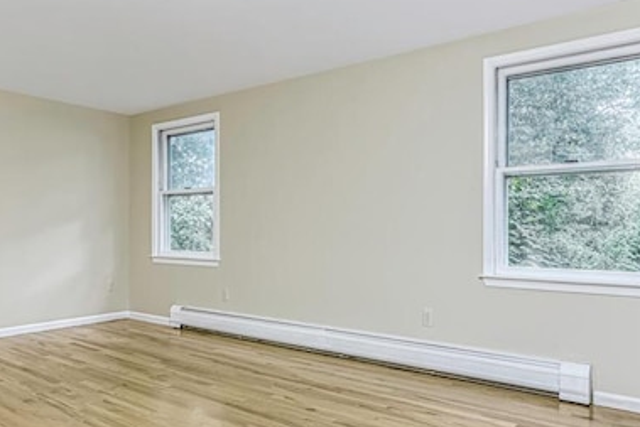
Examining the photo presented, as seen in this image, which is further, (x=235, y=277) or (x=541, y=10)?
(x=235, y=277)

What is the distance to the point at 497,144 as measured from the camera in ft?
12.6

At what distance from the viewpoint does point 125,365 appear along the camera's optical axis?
13.0 ft

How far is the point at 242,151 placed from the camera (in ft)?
17.1

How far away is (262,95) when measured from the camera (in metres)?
5.07

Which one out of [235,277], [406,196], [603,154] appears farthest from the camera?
[235,277]

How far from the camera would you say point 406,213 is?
13.7 ft

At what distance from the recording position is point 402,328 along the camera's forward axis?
164 inches

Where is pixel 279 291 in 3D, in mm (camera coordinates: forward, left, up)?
(4888, 391, -726)

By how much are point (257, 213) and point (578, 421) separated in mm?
3081

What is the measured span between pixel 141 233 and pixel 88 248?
0.62 meters

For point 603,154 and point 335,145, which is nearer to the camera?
point 603,154

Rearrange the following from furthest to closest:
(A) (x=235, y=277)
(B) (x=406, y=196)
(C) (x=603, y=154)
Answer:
(A) (x=235, y=277) → (B) (x=406, y=196) → (C) (x=603, y=154)

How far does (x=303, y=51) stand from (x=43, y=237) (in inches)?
132

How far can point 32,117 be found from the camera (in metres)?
5.23

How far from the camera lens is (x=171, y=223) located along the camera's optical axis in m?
5.97

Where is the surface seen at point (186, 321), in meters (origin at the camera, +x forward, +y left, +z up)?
(5.38, 1.41, -1.13)

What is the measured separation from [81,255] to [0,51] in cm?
246

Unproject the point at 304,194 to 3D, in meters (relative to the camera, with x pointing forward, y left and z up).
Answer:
(4.76, 0.15, 0.16)

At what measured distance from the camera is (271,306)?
4938mm

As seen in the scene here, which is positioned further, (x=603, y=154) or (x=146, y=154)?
(x=146, y=154)

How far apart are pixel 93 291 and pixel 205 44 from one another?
10.9 ft

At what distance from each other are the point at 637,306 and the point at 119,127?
17.5 ft
